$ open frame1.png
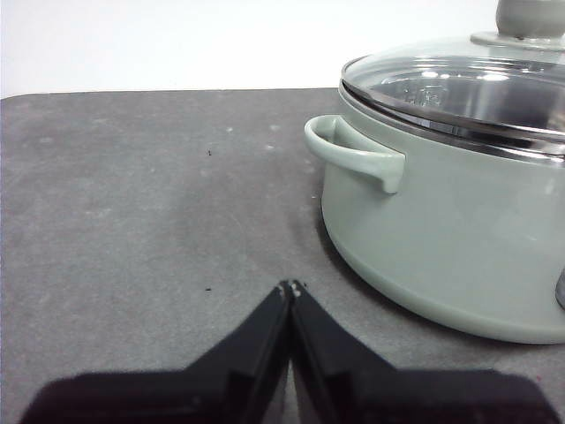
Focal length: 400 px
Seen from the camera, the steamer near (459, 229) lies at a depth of 22 cm.
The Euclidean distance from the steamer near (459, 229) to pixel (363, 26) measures 64 cm.
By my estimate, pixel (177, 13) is 68 cm from the camera.
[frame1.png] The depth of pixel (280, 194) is 42 cm.
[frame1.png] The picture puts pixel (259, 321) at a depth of 10 cm.
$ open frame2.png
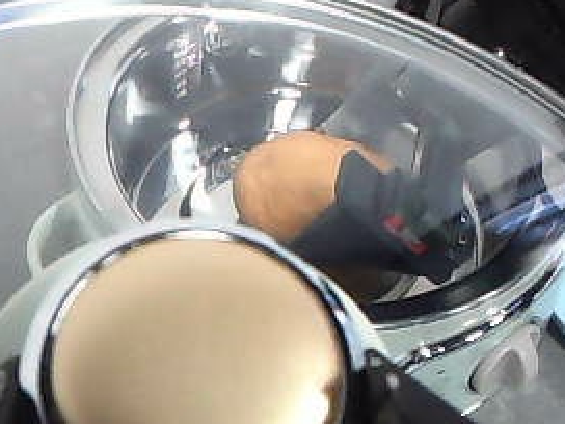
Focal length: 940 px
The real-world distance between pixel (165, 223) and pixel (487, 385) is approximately 33 cm.
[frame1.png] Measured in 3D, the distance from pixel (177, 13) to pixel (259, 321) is 71 cm.
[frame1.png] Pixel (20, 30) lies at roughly 65 cm from the camera.
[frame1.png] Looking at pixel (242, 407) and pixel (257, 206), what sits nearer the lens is pixel (242, 407).
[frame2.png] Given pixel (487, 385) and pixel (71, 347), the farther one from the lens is pixel (487, 385).
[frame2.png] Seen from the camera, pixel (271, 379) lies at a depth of 11 cm.
